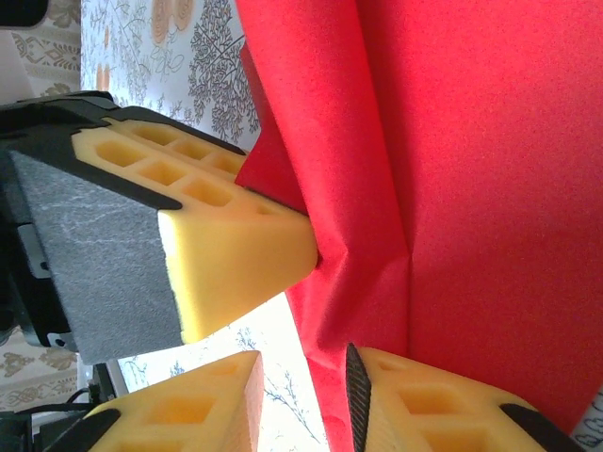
Tell me how far into the scene point x=394, y=274 sits, measured from the camera. Round it.
around 0.09 meters
If I'm looking through this camera, how far away is point x=317, y=189? Round it.
around 0.09 meters
From this vantage point, how far off is point x=204, y=95? Round it.
around 0.18 meters
Please compare point x=33, y=427 and point x=73, y=51 and say which is nearer to the camera.
point x=33, y=427
What's the distance to point x=493, y=262 from the camera position? Round it.
around 0.07 meters
Estimate, in the real 3D scene, the distance from point x=73, y=51 to point x=394, y=274. Round it.
around 0.62 meters
Checking: how far is point x=457, y=369 from my camera right now? Round it.
around 0.08 meters
